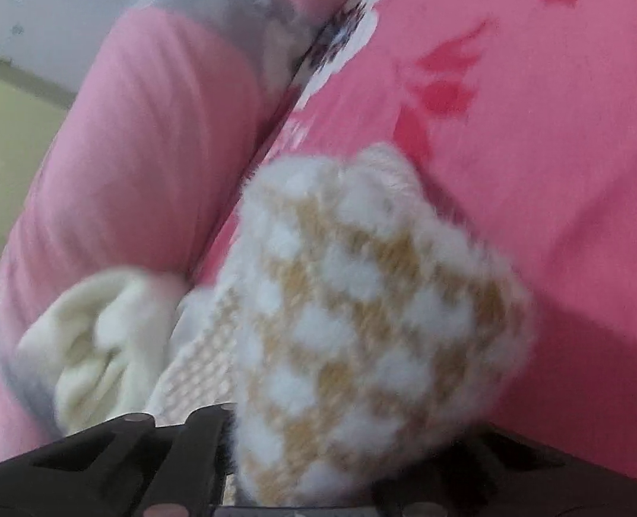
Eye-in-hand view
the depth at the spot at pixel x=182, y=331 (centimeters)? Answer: 46.9 cm from the camera.
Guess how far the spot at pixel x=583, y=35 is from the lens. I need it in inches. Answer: 7.9 in, roughly.
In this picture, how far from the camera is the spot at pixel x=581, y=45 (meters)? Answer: 0.200 m, roughly.
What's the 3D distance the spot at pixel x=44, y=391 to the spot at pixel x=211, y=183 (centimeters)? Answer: Close to 39.5 cm.
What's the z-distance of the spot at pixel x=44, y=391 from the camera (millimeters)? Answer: I'd estimate 548 mm.
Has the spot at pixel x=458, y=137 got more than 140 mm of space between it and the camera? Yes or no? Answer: yes
